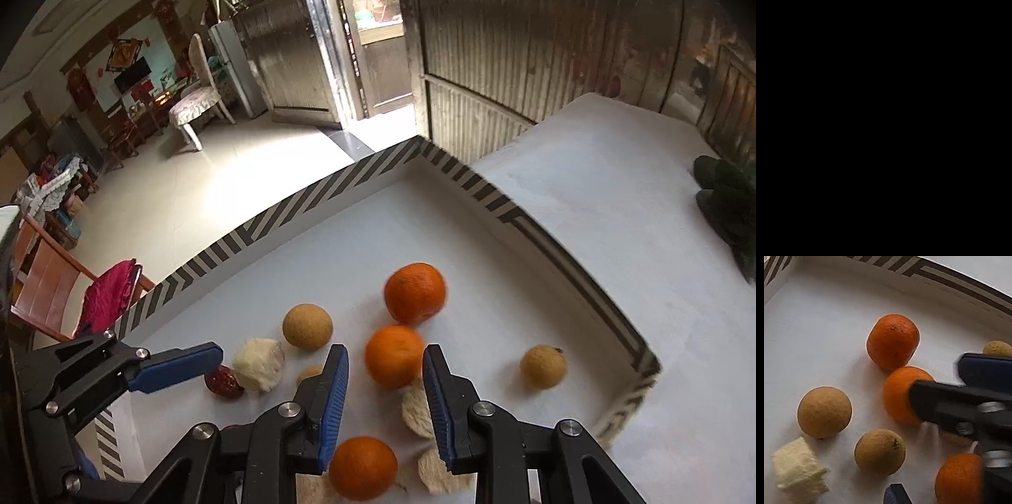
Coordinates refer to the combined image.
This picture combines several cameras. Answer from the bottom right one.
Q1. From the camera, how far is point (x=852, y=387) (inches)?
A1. In camera coordinates, point (x=852, y=387) has a depth of 6.9 in.

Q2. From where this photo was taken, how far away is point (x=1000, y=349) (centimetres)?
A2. The camera sees point (x=1000, y=349) at a depth of 19.1 cm.

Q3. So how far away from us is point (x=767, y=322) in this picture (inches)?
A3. Relative to the camera, point (x=767, y=322) sits at a depth of 7.5 in.

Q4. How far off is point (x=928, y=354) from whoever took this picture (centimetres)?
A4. In this image, the depth of point (x=928, y=354) is roughly 20.2 cm.

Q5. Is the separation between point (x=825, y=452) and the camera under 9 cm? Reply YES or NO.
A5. NO

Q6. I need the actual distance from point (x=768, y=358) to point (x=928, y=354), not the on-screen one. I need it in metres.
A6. The estimated distance from point (x=928, y=354) to point (x=768, y=358) is 0.106 m.

